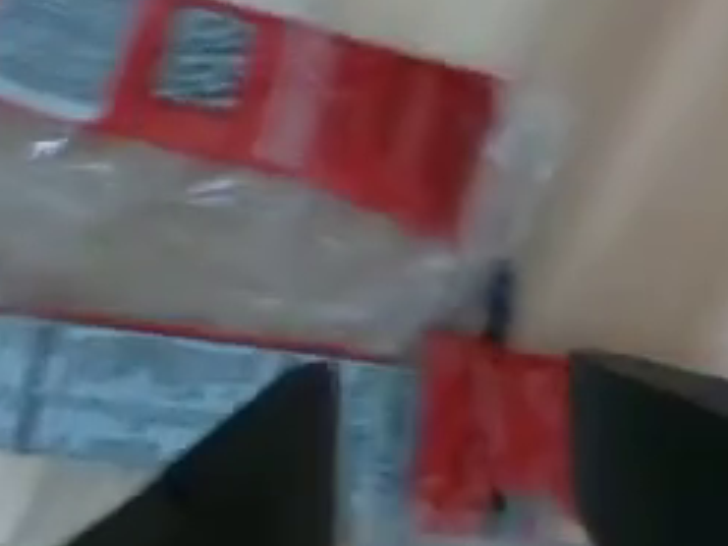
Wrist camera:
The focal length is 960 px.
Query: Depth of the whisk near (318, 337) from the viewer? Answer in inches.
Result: Not visible.
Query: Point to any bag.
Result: (101, 163)
